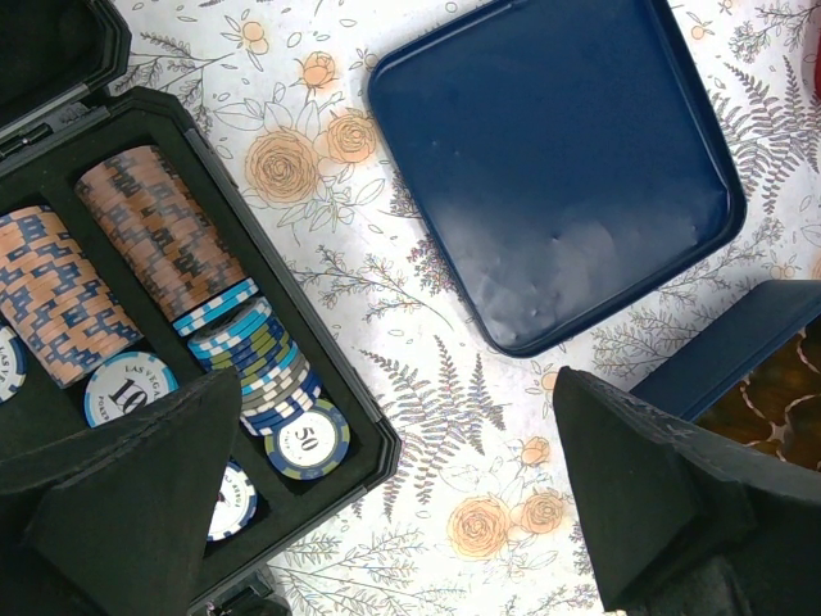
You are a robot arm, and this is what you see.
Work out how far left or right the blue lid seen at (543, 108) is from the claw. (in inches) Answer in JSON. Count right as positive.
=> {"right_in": 3.2}
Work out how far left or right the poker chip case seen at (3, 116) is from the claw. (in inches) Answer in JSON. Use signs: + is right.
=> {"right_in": -6.7}
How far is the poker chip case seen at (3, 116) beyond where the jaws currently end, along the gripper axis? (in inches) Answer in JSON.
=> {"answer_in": 5.1}
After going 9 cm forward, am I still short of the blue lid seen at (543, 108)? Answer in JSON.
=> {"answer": true}
